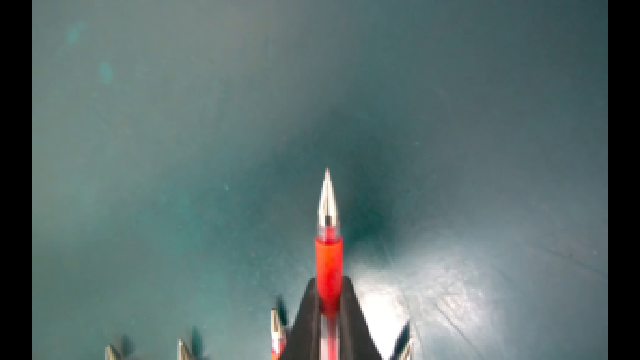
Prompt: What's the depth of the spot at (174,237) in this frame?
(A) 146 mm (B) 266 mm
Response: A

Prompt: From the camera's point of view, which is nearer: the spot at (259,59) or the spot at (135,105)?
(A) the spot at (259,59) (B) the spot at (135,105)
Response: A

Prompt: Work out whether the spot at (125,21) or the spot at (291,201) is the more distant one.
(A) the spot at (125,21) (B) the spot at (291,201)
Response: A

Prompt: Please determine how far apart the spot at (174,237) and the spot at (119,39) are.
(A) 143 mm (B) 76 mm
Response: A

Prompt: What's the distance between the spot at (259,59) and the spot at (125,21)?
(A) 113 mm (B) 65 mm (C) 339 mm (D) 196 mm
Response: A

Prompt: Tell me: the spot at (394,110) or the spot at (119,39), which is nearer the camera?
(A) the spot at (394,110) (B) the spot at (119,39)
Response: A

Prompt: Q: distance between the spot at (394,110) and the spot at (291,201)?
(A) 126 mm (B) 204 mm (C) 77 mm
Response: C

